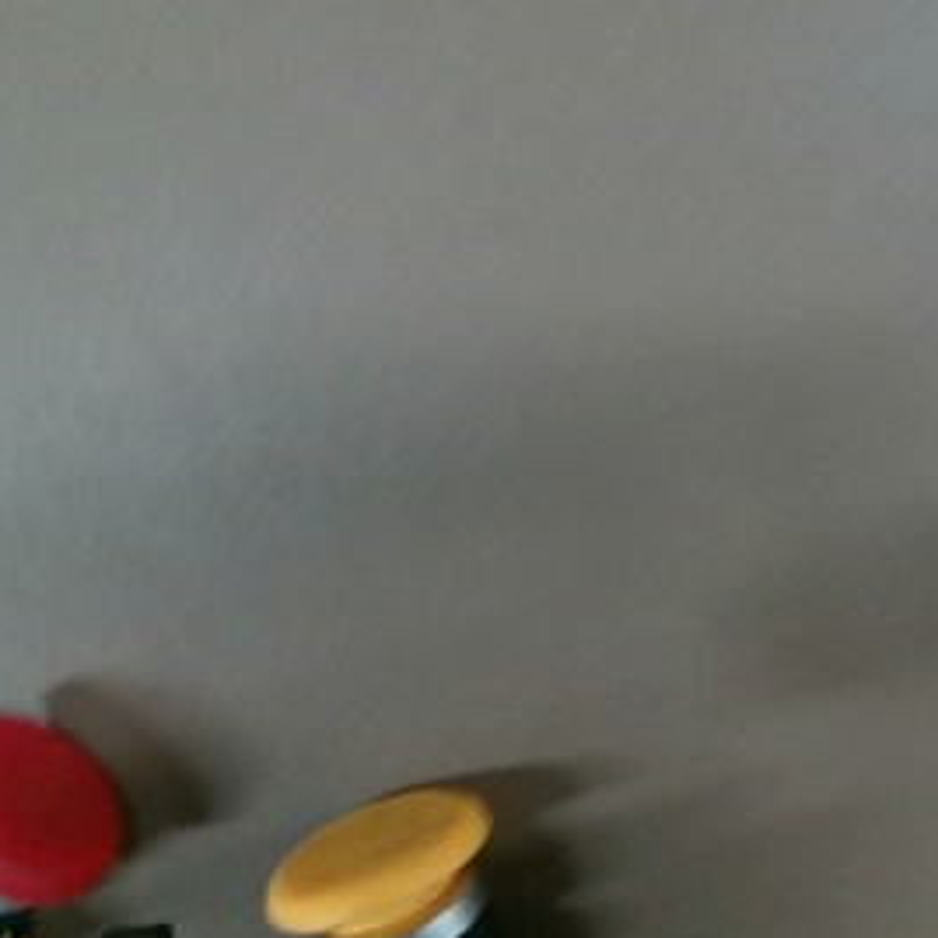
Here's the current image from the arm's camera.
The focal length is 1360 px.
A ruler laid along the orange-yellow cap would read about 4.0 cm.
